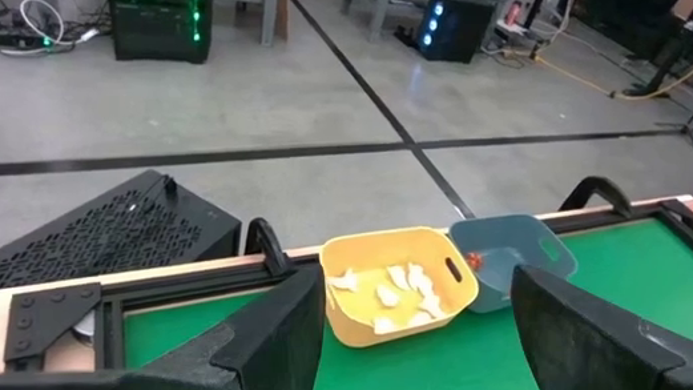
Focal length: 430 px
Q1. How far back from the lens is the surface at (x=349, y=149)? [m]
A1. 2.073 m

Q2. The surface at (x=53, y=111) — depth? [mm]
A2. 1856 mm

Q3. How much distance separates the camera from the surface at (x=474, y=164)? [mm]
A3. 2209 mm

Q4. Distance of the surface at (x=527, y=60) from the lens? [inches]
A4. 145.4 in

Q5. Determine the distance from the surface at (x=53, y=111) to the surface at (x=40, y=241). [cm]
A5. 136.1 cm

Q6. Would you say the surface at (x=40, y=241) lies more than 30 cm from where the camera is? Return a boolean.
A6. true

